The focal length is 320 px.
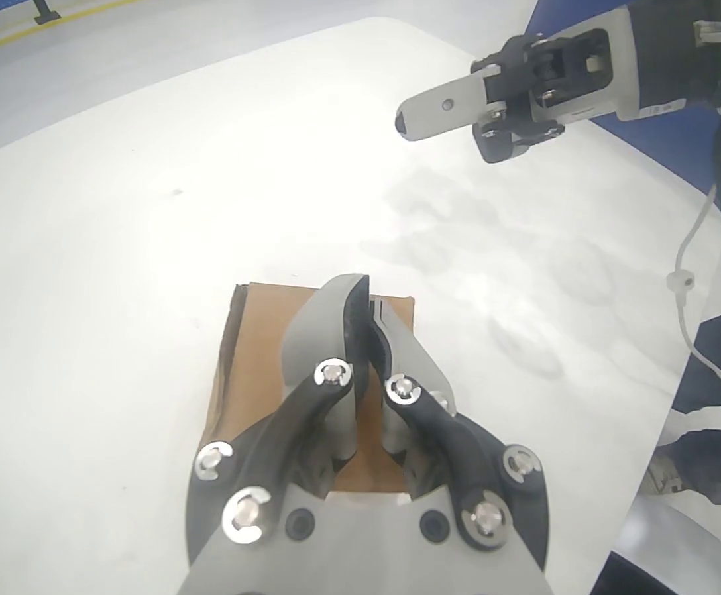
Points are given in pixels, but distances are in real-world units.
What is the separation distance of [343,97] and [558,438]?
416 mm

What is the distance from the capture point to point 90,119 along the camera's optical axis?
327 mm

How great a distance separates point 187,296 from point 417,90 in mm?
379

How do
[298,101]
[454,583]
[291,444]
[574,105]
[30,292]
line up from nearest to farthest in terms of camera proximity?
[454,583] < [291,444] < [574,105] < [30,292] < [298,101]

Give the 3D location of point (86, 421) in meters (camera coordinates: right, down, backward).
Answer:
(-0.169, 0.076, -0.188)

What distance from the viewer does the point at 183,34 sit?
1.822 m

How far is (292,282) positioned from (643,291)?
314 millimetres

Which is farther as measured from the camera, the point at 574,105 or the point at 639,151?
the point at 639,151

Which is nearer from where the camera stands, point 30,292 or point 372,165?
point 30,292

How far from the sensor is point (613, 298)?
268 millimetres

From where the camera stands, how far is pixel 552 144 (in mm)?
378

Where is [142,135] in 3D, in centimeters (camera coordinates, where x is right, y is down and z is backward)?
(-22.2, -16.5, -32.1)

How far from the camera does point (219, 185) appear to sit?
29.4 centimetres

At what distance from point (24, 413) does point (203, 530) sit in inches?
8.56

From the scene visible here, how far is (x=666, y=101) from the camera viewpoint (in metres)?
0.139

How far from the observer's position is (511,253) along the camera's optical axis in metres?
0.284

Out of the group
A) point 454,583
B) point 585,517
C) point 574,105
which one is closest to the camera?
point 454,583

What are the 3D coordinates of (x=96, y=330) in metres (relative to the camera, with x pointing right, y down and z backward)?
(-0.184, 0.023, -0.217)

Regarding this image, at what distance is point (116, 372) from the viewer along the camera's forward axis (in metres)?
0.204

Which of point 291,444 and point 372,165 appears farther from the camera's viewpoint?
point 372,165

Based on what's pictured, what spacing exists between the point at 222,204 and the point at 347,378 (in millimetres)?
250

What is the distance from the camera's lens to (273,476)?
0.218 ft

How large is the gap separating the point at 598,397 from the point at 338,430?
228mm
